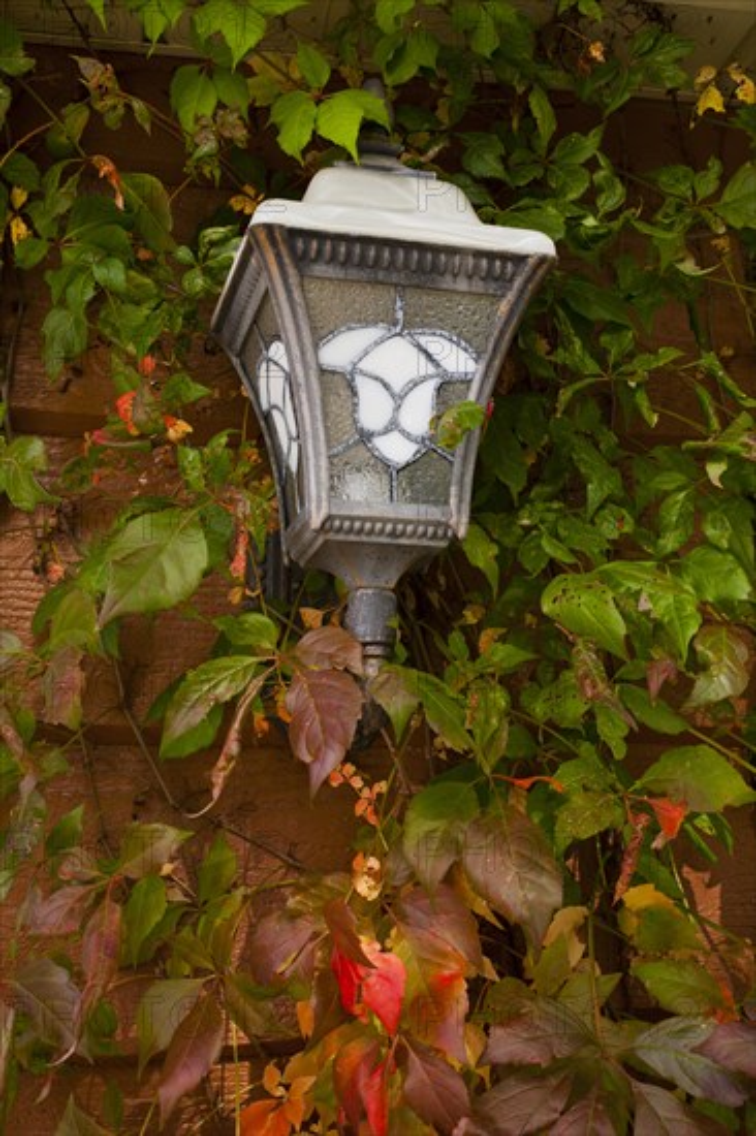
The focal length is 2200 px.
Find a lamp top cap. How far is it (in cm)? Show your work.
Location: (397, 209)
Opposite edges: (265, 201), (550, 238)
Apparent size = √((550 − 265)² + (238 − 201)²) = 287 px
Actual size ≈ 19.7 cm
Distance = focal length × actual size ÷ apparent size = 2200 × 19.7 ÷ 287 = 151.0 cm
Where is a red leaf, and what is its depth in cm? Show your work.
Location: (191, 1052)
Opposite edges: (162, 1122), (215, 1000)
Apparent size = √((215 − 162)² + (1122 − 1000)²) = 133 px
Actual size ≈ 8.9 cm
Distance = focal length × actual size ÷ apparent size = 2200 × 8.9 ÷ 133 = 147.2 cm
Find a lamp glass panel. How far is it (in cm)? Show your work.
Location: (393, 383)
Opposite edges: (383, 502), (401, 286)
Apparent size = √((401 − 383)² + (502 − 286)²) = 217 px
Actual size ≈ 14.6 cm
Distance = focal length × actual size ÷ apparent size = 2200 × 14.6 ÷ 217 = 148.0 cm
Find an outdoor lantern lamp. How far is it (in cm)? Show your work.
Location: (374, 362)
Opposite edges: (366, 655), (387, 155)
Apparent size = √((387 − 366)² + (655 − 155)²) = 500 px
Actual size ≈ 33.6 cm
Distance = focal length × actual size ÷ apparent size = 2200 × 33.6 ÷ 500 = 147.8 cm
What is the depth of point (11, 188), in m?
1.754
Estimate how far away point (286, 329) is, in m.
1.474
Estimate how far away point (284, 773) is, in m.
1.763
